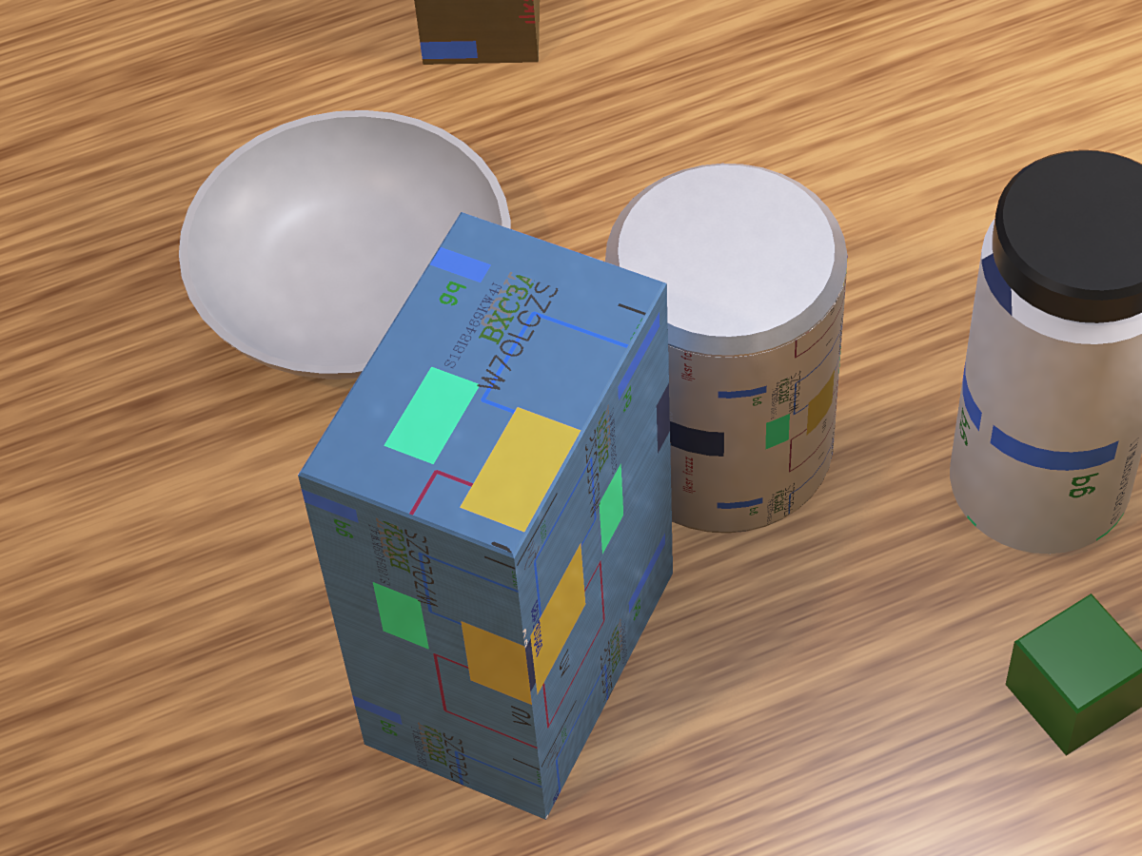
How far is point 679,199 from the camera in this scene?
31.01 inches

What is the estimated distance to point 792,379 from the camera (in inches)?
30.67

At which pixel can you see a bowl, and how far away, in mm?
[326, 234], 921 mm

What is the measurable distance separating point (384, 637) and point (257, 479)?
0.148 m

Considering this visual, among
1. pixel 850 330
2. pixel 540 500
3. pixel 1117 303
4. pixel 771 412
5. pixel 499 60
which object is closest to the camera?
pixel 540 500

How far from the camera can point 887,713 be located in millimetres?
809

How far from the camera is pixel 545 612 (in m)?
0.708

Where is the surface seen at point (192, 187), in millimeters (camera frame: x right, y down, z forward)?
(-140, -89, 941)

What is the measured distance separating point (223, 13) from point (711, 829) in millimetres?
392

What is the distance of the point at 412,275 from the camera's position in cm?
90.9

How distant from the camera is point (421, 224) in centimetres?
92.1

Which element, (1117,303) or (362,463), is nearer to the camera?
(362,463)

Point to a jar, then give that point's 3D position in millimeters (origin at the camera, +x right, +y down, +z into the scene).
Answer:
(1054, 357), at (141, -21, 742)

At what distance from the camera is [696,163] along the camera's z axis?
3.075 ft

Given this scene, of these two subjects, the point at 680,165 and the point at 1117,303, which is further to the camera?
the point at 680,165

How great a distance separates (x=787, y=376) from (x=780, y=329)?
21 mm

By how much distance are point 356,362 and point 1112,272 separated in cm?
28.0

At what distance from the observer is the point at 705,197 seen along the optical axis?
78.8 cm

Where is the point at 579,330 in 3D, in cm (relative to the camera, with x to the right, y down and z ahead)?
(0.2, -2.7, 69.9)
